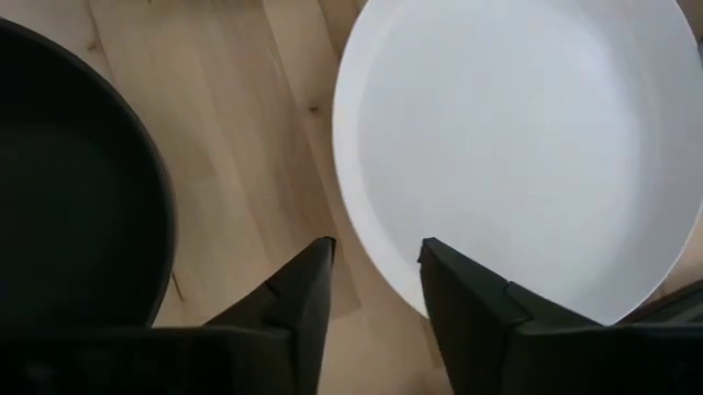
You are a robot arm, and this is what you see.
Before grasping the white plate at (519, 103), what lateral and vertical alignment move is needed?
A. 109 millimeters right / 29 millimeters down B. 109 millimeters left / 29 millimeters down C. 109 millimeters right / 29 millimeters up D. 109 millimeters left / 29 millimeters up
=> C
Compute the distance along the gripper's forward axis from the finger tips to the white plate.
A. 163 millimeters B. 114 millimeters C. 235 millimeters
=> A
